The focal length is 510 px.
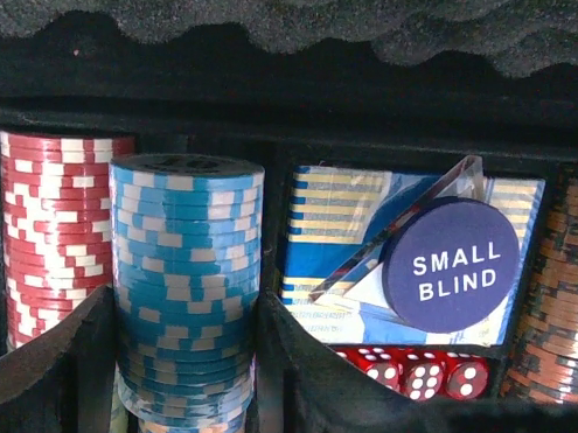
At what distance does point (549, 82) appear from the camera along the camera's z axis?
16.6 cm

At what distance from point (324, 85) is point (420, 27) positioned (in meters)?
0.03

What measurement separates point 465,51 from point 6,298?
15.7cm

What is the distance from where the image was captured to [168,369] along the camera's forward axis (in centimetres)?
12.1

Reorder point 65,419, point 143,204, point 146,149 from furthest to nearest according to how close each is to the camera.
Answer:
point 146,149 → point 143,204 → point 65,419

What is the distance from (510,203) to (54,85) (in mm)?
156

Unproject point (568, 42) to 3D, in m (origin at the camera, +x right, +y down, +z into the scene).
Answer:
(0.073, -0.046, 0.147)

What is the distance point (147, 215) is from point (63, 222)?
3.8 centimetres

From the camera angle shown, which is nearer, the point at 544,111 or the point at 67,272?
the point at 67,272

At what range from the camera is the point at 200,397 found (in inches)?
4.86

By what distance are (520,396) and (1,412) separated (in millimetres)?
199

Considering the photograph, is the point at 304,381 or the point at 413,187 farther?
the point at 413,187

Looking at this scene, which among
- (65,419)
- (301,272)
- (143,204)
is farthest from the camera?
(301,272)

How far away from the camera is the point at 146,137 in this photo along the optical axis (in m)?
0.15

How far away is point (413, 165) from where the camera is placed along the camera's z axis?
176mm

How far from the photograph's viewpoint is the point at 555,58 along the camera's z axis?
15.6 centimetres

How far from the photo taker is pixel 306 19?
0.435 feet

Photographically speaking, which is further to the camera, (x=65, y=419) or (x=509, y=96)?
(x=509, y=96)

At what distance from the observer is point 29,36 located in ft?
0.41

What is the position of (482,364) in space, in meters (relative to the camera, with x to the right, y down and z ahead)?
(0.075, 0.059, 0.208)

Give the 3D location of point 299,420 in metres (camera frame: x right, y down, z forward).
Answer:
(0.002, 0.036, 0.087)

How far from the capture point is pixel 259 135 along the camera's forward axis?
147 mm

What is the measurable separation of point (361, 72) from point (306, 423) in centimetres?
10.3
